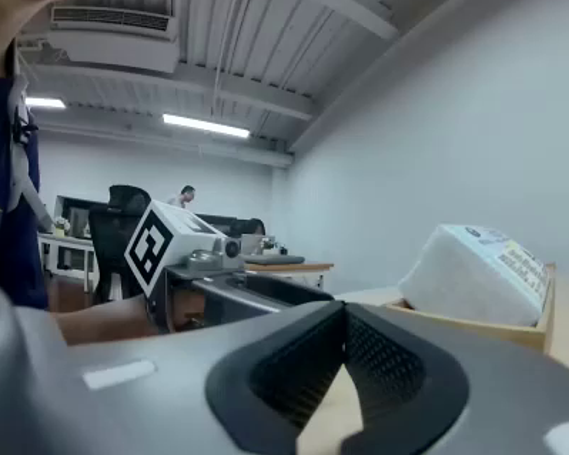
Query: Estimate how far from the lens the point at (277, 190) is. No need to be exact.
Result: approx. 14 feet
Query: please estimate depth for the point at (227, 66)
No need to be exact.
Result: approx. 8 feet
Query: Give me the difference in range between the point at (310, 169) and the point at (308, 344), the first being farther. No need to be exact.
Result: approx. 10 feet
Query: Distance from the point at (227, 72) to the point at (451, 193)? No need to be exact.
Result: approx. 10 feet
